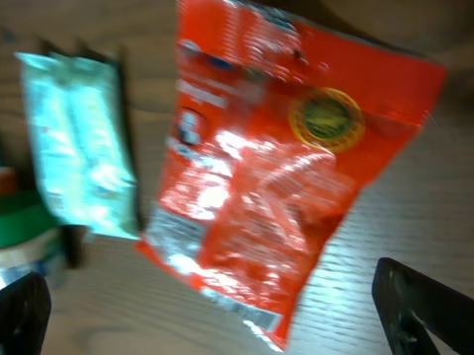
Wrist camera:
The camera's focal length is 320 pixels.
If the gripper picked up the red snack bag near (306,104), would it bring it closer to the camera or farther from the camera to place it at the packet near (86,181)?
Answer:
farther
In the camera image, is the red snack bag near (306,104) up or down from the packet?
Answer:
up
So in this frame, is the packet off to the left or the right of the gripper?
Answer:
left
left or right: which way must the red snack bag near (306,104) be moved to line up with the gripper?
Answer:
left
